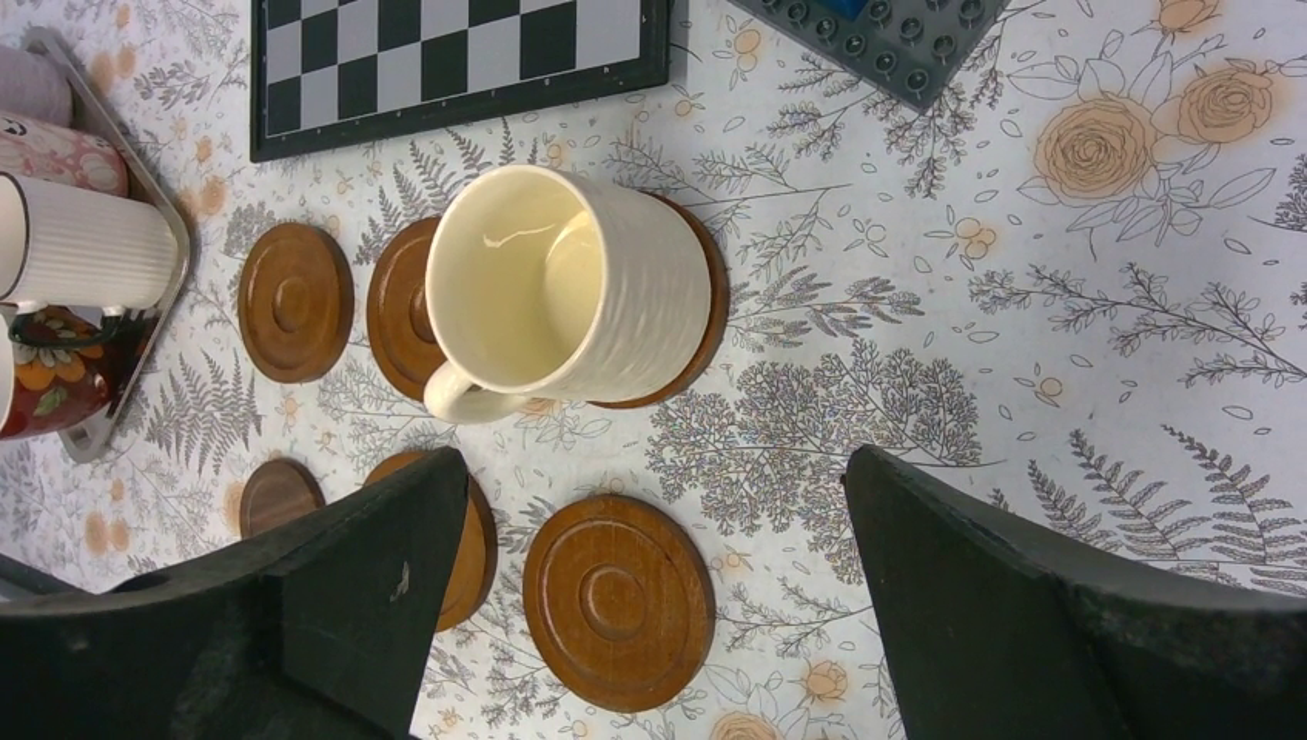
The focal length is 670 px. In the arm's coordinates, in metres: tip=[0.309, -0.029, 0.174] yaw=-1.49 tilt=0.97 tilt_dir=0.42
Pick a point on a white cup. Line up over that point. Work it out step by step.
White cup: pixel (569, 293)
Going straight down, the gripper lands at: (828, 422)
Error right in the image ~ -0.123 m
Error up in the image ~ 0.063 m
Image right, in the arm's axes = (cos(yaw), sin(yaw)) = (cos(-1.49), sin(-1.49)) = (0.081, -0.997)
Image up, in the arm's axes = (-sin(yaw), cos(yaw)) = (0.997, 0.081)
Move = error right * image right + error up * image up = -0.123 * (0.081, -0.997) + 0.063 * (0.997, 0.081) = (0.053, 0.128) m
Goal = tip + move = (0.309, -0.029) + (0.053, 0.128) = (0.362, 0.099) m
Length of the move = sqrt(0.053**2 + 0.128**2) = 0.139 m
Lined up before the move (within 0.02 m)? 0.139 >= 0.02, so no
